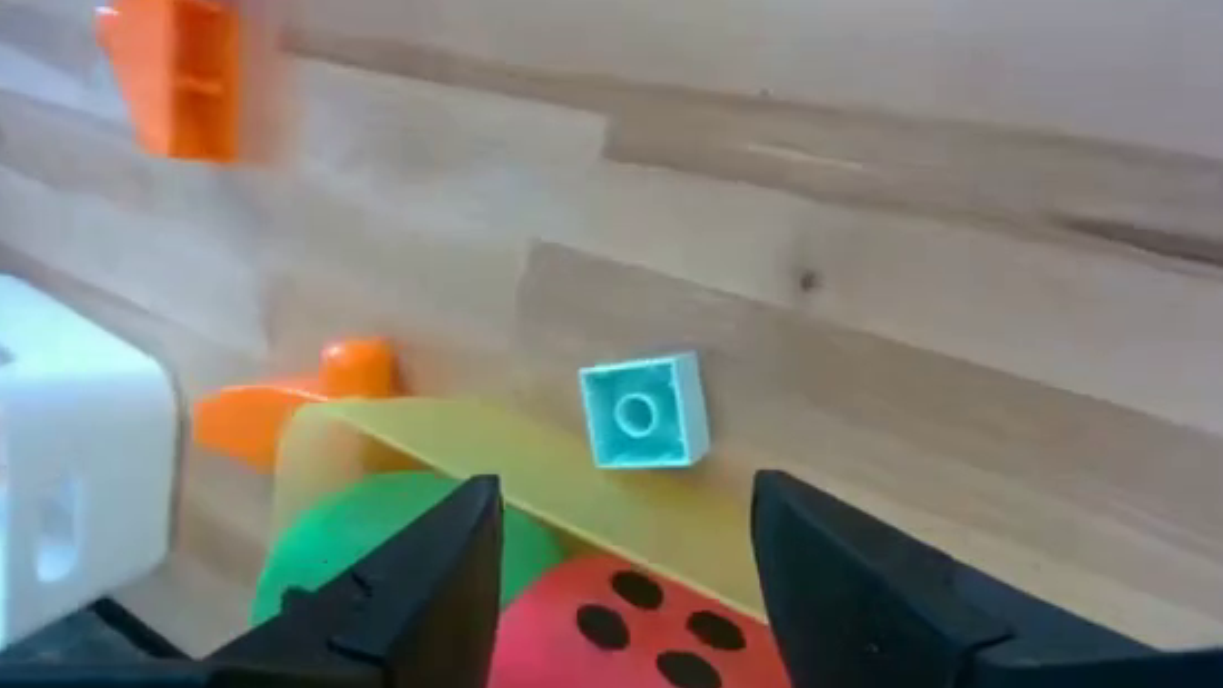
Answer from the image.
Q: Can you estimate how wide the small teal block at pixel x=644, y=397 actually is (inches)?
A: 1.4 in
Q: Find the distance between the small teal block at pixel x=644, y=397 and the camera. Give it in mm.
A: 217 mm
